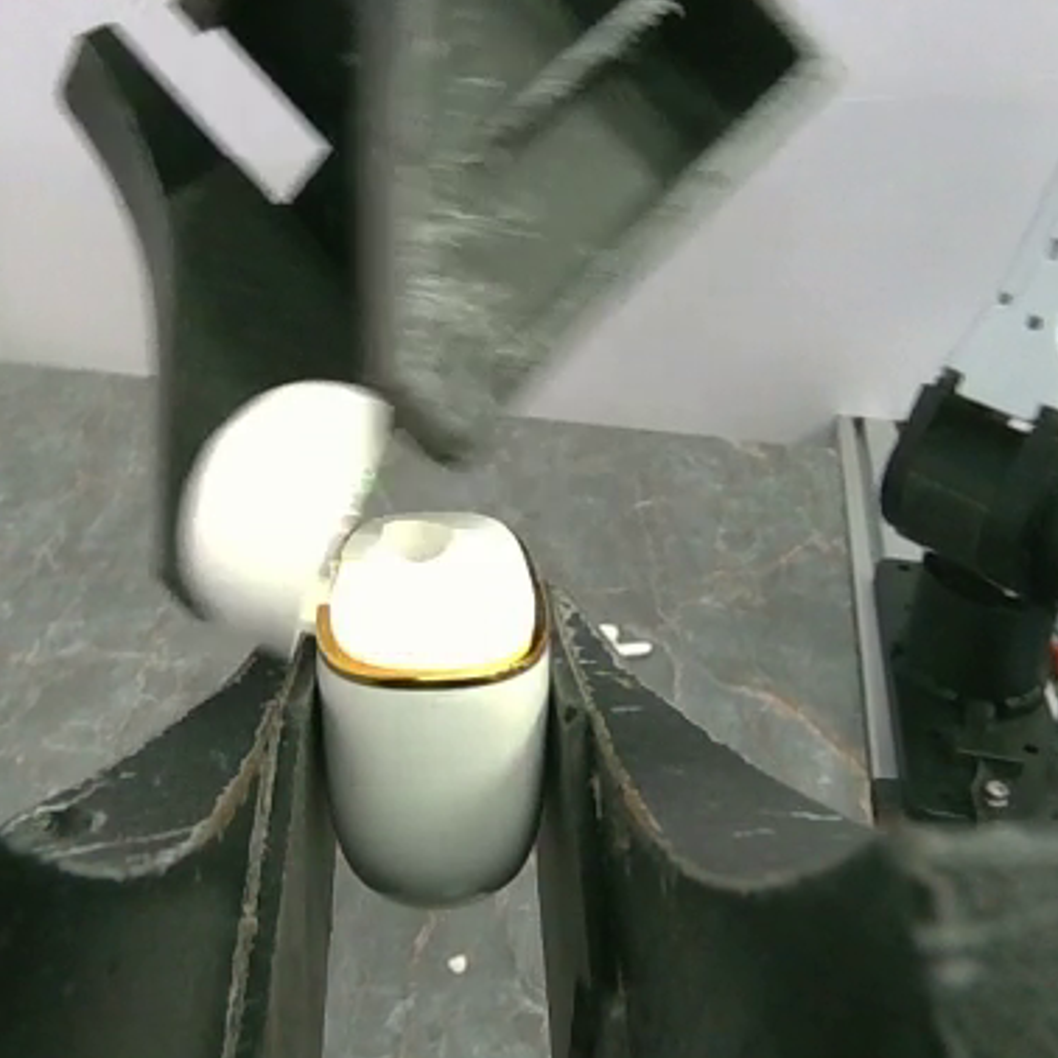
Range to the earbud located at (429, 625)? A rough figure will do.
10 cm
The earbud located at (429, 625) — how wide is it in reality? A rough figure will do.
2 cm
